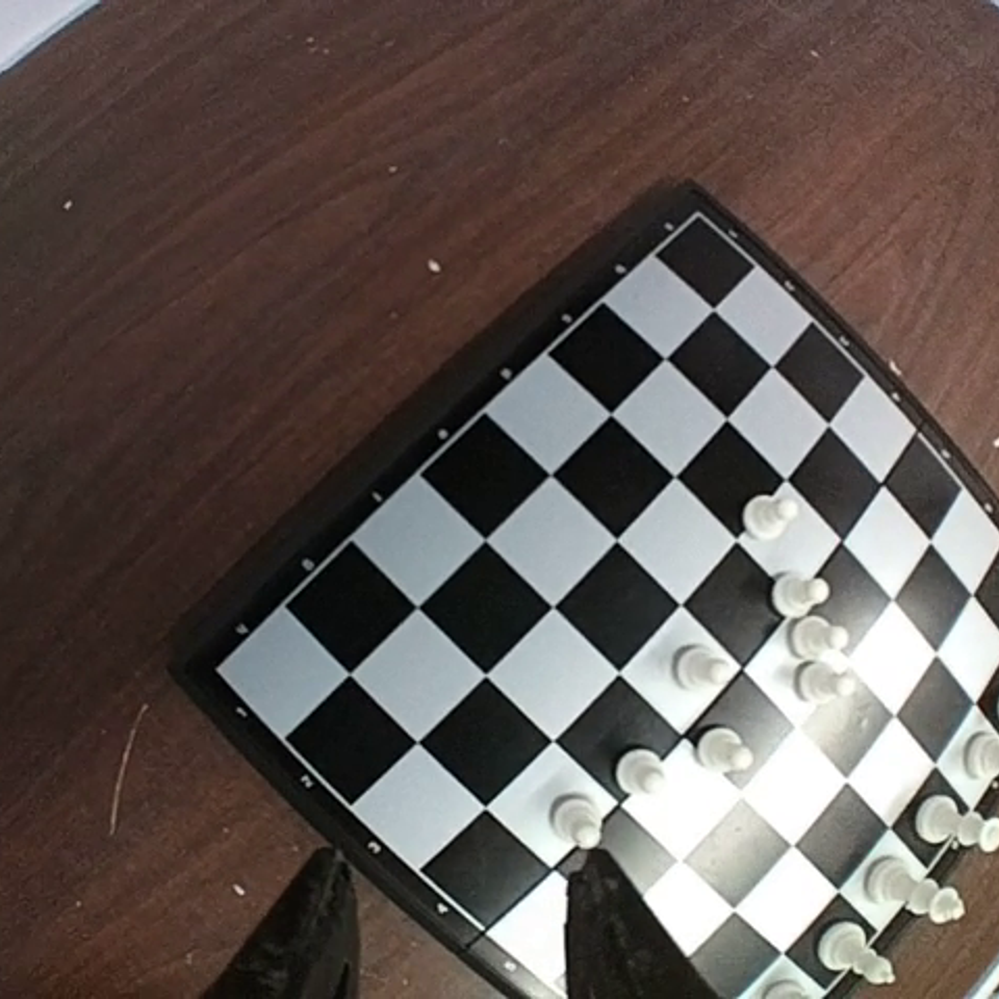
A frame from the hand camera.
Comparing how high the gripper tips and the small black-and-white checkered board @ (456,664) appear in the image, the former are lower.
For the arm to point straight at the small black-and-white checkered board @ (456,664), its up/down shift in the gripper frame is 0.050 m down.
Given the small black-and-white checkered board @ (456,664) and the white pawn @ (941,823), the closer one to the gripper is the small black-and-white checkered board.
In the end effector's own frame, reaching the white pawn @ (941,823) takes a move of 0.184 m right, 0.103 m down and 0.079 m forward.
